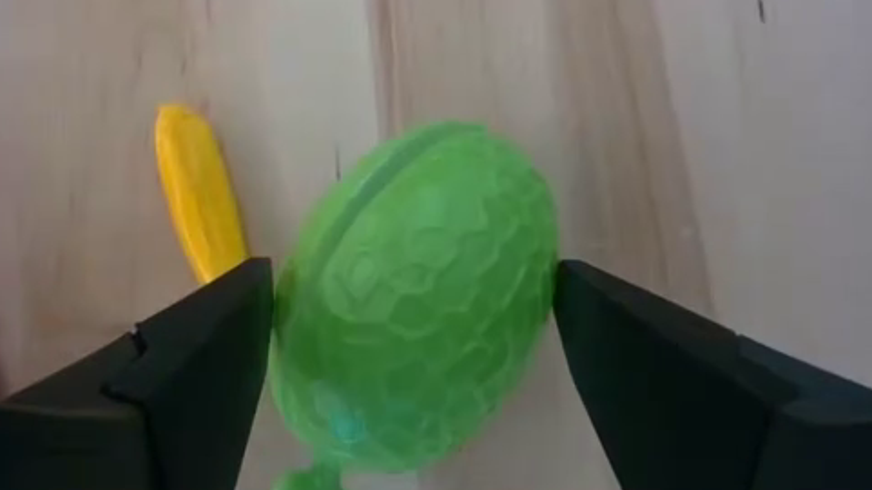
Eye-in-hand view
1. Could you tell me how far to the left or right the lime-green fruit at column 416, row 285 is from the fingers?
1 mm to the left.
